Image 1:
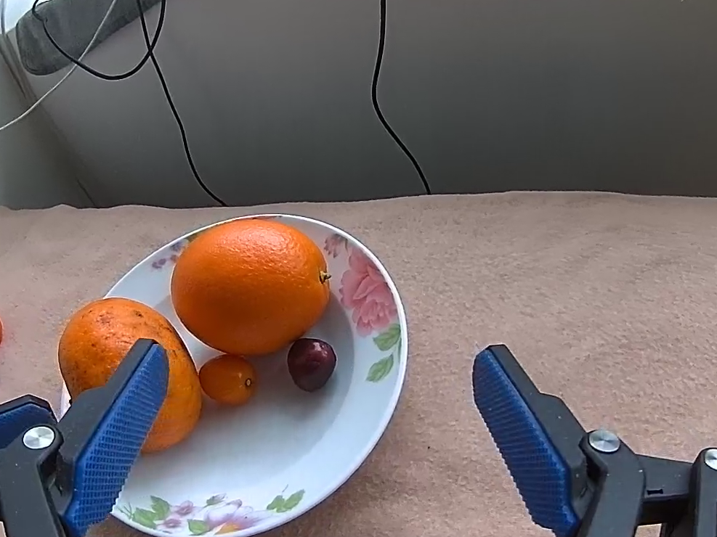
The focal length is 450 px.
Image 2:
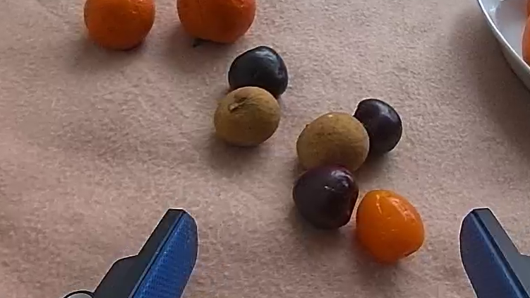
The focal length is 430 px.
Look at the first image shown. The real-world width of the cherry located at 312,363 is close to 0.022 metres.
